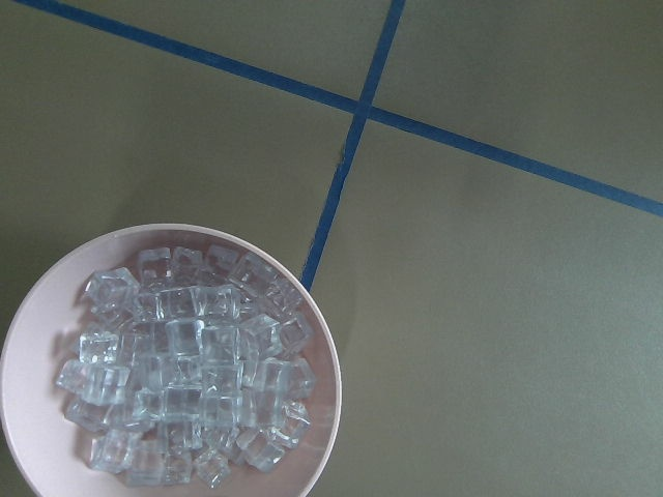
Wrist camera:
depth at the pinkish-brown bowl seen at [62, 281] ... 291 millimetres
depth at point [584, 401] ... 386 millimetres
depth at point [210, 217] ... 375 millimetres
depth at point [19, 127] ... 369 millimetres
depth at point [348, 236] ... 377 millimetres
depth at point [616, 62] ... 372 millimetres
